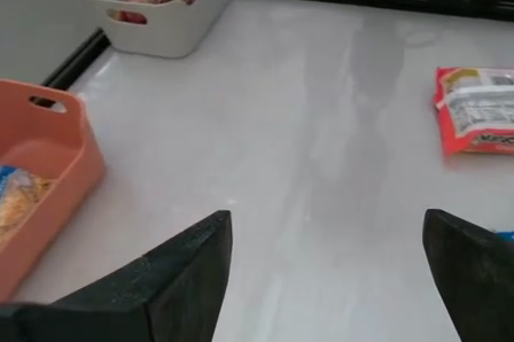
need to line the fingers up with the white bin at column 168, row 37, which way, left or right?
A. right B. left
B. left
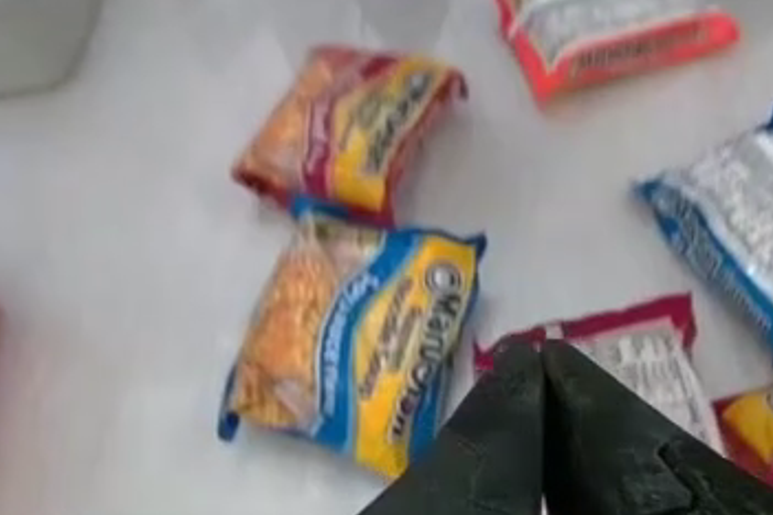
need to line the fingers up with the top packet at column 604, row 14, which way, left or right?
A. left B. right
B. right
